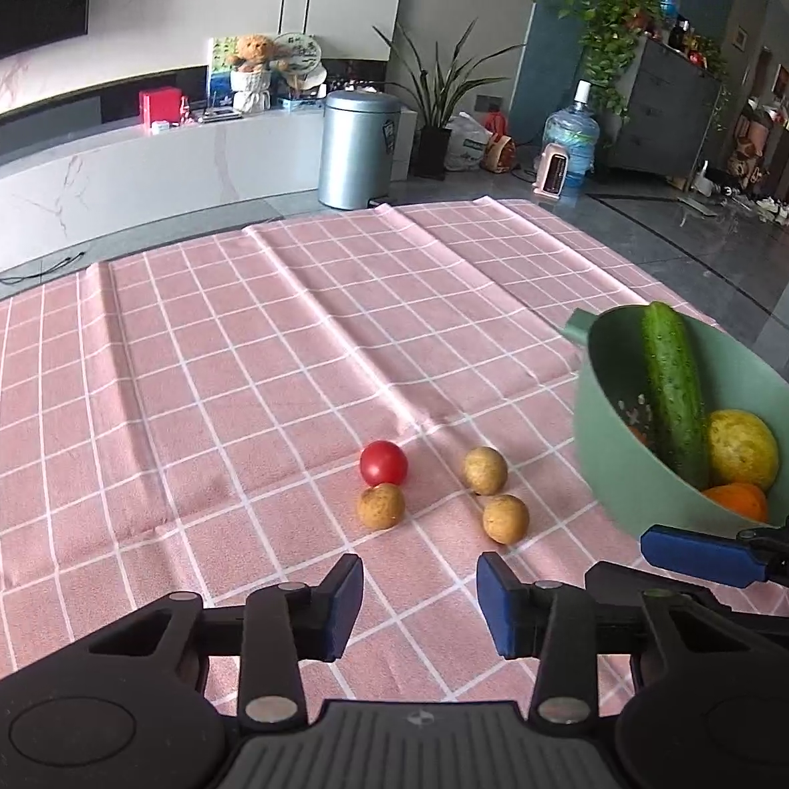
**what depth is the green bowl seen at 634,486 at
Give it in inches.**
Approximately 9.5 inches.

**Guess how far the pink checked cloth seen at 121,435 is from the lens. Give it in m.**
It's roughly 0.274 metres from the lens.

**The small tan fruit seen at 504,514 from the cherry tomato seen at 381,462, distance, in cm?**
Looks like 7.1 centimetres.

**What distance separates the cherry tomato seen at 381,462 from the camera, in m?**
Around 0.270 metres.

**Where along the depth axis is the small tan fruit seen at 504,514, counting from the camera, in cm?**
The camera is 25.5 centimetres from the small tan fruit seen at 504,514.

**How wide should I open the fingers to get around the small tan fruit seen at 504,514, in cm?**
Maybe 2.5 centimetres.

